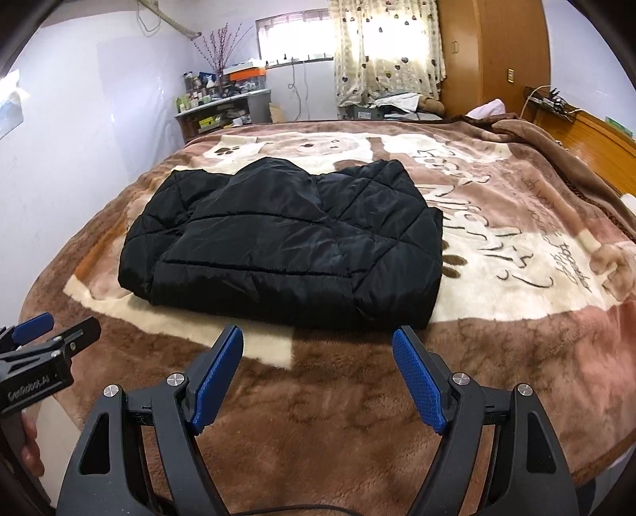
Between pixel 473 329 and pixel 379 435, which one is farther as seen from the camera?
pixel 473 329

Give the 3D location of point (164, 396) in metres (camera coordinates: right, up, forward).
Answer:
(-0.050, -0.043, 0.061)

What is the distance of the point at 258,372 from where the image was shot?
0.264 meters

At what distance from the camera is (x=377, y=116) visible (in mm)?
1508

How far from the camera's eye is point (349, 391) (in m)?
0.239

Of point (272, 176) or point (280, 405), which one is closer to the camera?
point (280, 405)

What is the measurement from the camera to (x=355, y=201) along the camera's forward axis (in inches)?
14.16

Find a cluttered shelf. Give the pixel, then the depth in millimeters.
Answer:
[223,107], 1601 millimeters

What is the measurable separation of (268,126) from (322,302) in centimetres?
122.9

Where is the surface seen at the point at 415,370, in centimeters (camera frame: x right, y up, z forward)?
(3.9, -4.1, 8.5)

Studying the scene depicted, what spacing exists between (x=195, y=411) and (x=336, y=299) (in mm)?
218

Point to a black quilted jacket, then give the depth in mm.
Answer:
(286, 246), 301 mm

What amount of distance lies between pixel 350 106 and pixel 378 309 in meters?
1.891

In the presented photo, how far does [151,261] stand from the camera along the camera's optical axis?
0.337 m

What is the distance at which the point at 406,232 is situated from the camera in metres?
0.308

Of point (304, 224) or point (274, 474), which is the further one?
point (304, 224)

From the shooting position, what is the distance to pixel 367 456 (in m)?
0.177

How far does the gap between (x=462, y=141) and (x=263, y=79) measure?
168.0cm

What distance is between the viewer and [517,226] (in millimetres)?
410

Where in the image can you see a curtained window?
(390,48)
